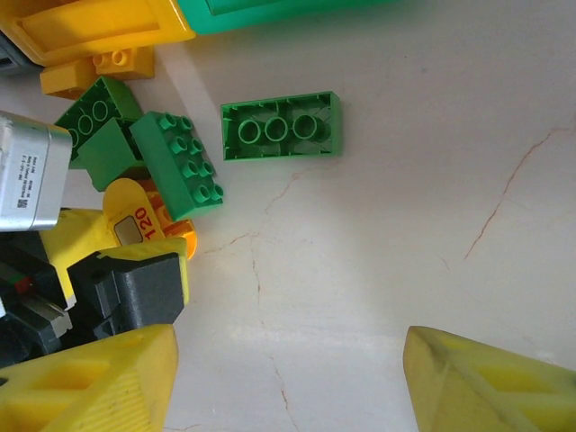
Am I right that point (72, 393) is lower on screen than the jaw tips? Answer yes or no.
yes
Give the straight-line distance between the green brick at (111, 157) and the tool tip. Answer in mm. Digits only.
178
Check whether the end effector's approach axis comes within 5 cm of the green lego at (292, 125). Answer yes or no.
yes
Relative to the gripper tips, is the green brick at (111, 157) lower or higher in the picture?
higher
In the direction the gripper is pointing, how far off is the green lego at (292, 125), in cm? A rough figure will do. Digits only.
12
